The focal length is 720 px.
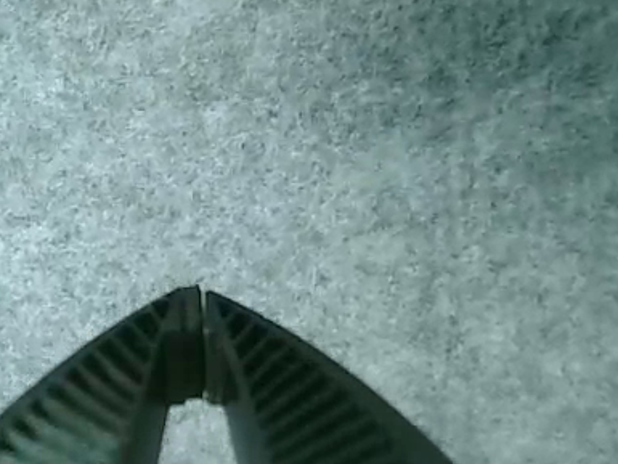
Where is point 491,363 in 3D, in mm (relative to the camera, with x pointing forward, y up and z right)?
(199, -34, 48)

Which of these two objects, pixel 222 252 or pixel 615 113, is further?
pixel 222 252

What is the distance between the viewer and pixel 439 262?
0.639 ft

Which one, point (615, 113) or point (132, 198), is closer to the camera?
point (615, 113)

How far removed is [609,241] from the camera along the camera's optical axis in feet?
0.611

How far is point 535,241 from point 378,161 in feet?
0.144

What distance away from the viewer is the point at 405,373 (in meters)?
0.204

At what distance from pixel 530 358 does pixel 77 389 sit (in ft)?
0.426

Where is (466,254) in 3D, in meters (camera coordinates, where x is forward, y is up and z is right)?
(0.193, -0.006, 0.040)

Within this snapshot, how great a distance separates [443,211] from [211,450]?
100 millimetres

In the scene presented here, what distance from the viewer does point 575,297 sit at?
0.626ft

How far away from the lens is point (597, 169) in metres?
0.183

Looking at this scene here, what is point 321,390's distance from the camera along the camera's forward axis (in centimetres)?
10.5

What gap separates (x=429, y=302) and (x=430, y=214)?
0.024 metres

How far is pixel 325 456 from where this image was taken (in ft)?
0.305

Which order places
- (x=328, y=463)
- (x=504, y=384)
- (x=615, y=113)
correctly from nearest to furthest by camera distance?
1. (x=328, y=463)
2. (x=615, y=113)
3. (x=504, y=384)

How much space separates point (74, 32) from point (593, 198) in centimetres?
14.3

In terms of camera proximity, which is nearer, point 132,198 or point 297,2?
point 297,2

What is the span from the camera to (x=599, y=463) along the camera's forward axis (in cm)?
19.9

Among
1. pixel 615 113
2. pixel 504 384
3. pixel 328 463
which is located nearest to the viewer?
pixel 328 463

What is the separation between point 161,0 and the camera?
0.189 m

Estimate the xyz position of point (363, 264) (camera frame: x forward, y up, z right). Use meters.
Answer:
(0.198, -0.009, 0.015)
